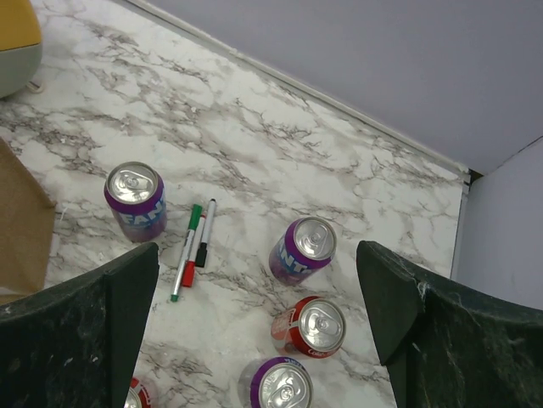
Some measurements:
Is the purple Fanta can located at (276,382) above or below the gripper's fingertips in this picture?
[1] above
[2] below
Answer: 2
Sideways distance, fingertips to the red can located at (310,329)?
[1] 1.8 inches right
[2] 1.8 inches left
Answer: 1
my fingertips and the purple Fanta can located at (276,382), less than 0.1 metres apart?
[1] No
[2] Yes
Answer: 1
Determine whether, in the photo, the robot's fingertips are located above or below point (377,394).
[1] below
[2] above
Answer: 2
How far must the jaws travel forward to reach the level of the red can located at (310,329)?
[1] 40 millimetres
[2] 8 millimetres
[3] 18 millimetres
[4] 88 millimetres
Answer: 1
